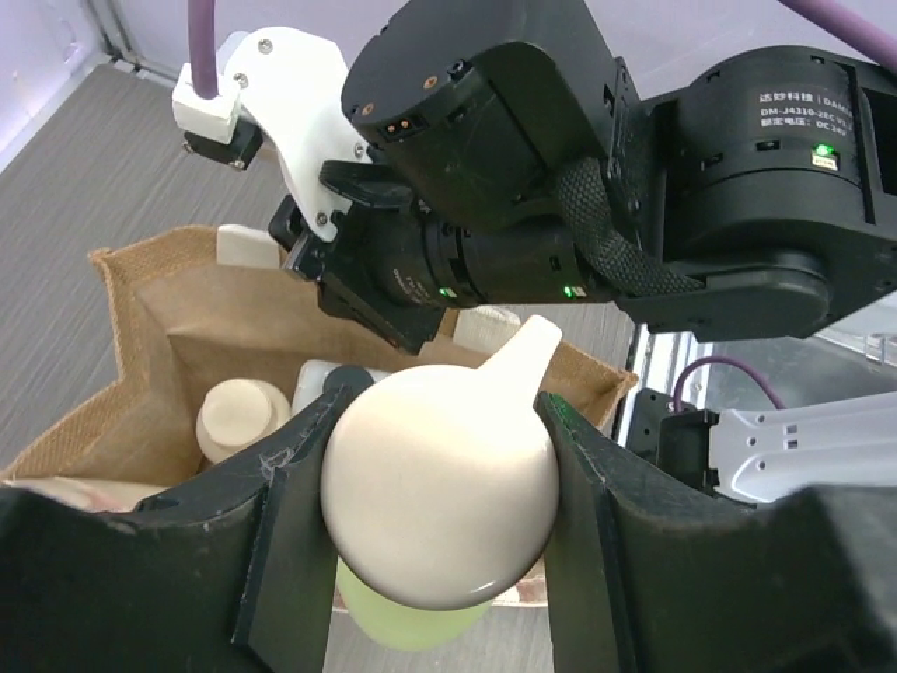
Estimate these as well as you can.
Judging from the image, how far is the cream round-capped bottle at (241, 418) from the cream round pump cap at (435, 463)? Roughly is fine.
Looks like 0.04 m.
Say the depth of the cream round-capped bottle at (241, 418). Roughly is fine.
The camera is 0.12 m from the cream round-capped bottle at (241, 418).
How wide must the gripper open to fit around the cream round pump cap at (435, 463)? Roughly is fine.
0.05 m wide.
